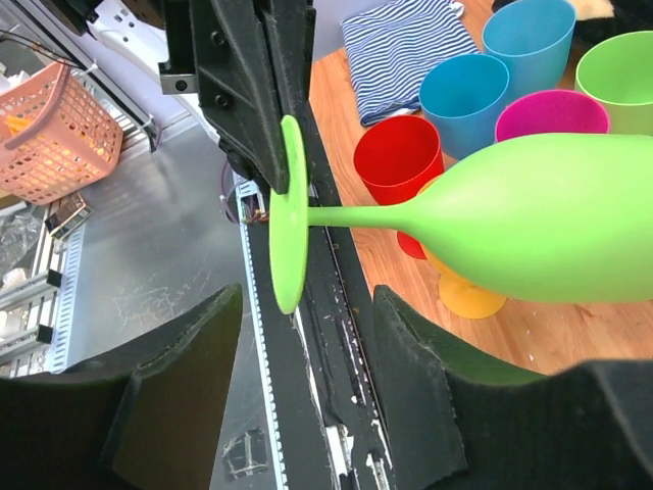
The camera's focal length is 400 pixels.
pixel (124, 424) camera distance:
0.062 m
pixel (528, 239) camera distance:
0.144 m
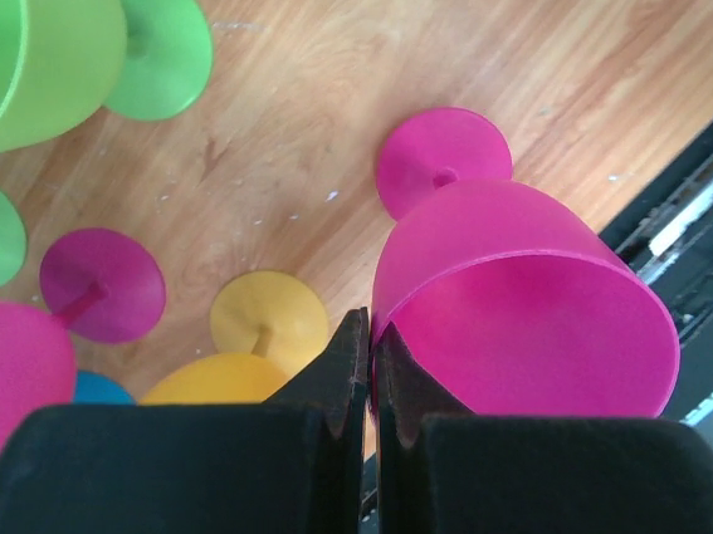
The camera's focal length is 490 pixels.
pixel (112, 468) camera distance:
0.032 m
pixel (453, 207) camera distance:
0.141 m
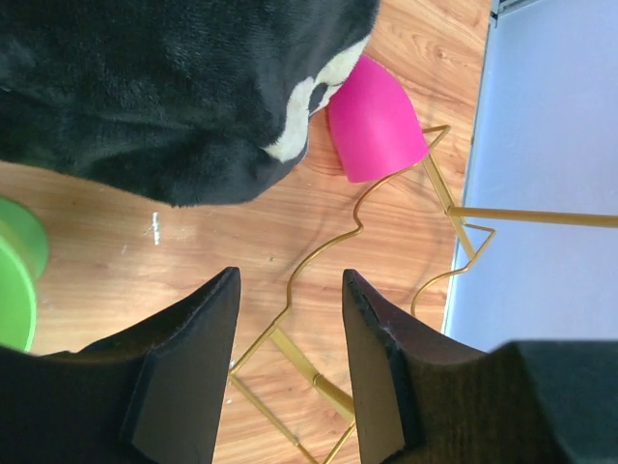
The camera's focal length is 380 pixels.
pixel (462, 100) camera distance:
0.487 m
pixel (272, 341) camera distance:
0.361 m
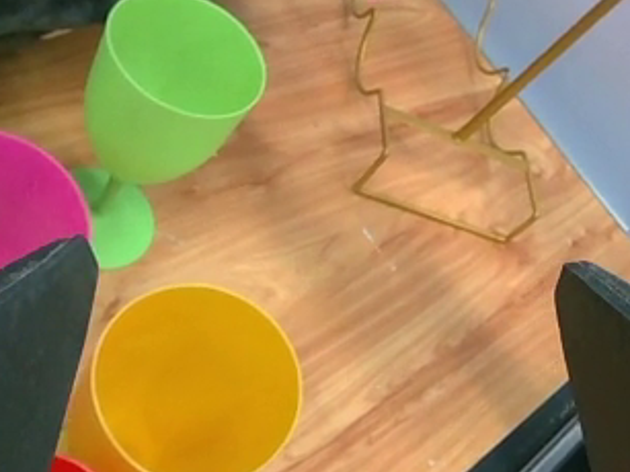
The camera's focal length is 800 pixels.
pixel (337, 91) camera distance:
0.693 m
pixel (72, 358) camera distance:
0.143 m
